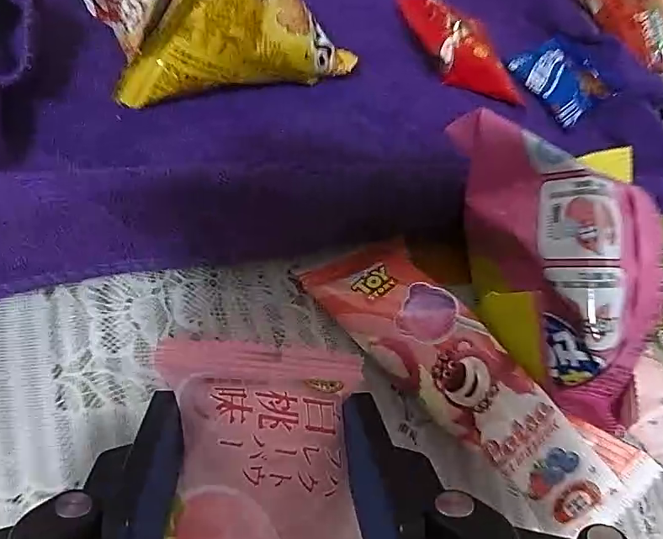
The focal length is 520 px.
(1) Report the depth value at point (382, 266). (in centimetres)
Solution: ~15.3 centimetres
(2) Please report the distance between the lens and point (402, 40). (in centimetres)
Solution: ~23.3 centimetres
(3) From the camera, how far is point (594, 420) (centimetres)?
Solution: ~15.4 centimetres
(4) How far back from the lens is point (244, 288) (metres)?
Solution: ~0.150 metres
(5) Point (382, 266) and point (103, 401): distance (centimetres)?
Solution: ~8.8 centimetres
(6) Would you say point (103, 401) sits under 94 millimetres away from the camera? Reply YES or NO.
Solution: NO
